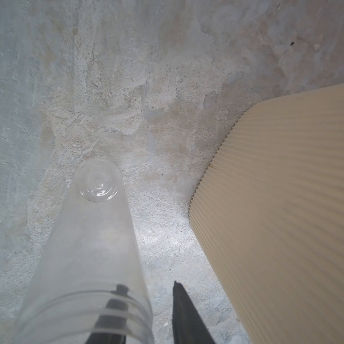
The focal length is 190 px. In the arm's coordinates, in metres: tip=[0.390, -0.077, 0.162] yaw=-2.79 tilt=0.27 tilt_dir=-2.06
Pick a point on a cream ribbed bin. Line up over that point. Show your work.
Cream ribbed bin: pixel (330, 208)
Where the gripper would land: (126, 189)
Error right in the picture ≈ 0.097 m
Error up in the picture ≈ 0.033 m (measured in the arm's xy plane; from this camera angle, the point appears below the landing spot)
Picture right, in the arm's axes = (cos(yaw), sin(yaw)) = (cos(-2.79), sin(-2.79)) = (-0.939, -0.344)
Picture up, in the arm's axes = (-sin(yaw), cos(yaw)) = (0.344, -0.939)
Move = error right × picture right + error up × picture up = 0.097 × (-0.939, -0.344) + 0.033 × (0.344, -0.939) = (-0.080, -0.064) m
Goal = tip + move = (0.390, -0.077) + (-0.080, -0.064) = (0.310, -0.141) m
Length of the move = √((-0.080)² + (-0.064)²) = 0.102 m
Already lined up (within 0.02 m)? 0.102 ≥ 0.02, so no
